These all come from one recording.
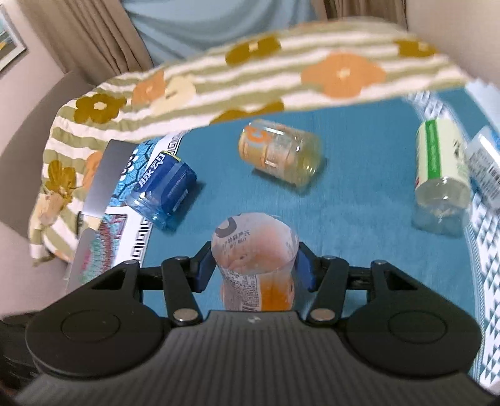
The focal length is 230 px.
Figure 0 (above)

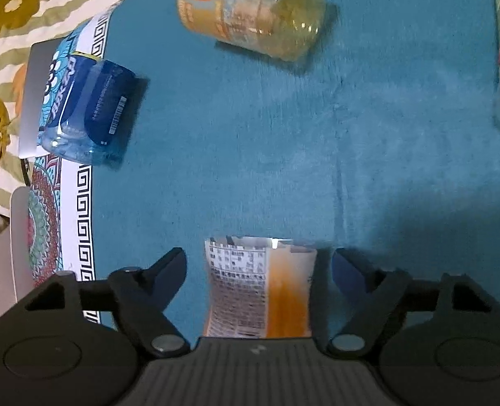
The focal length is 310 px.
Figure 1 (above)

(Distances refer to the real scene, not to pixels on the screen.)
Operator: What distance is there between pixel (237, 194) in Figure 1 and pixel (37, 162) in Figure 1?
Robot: 28.5 cm
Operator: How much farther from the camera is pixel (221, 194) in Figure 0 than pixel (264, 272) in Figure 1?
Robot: 17.1 cm
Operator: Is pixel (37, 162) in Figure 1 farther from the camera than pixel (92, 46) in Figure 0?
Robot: no
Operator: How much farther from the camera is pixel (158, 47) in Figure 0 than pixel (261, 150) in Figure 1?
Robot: 107.0 cm
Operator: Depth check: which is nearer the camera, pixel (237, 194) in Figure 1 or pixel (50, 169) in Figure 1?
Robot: pixel (237, 194) in Figure 1
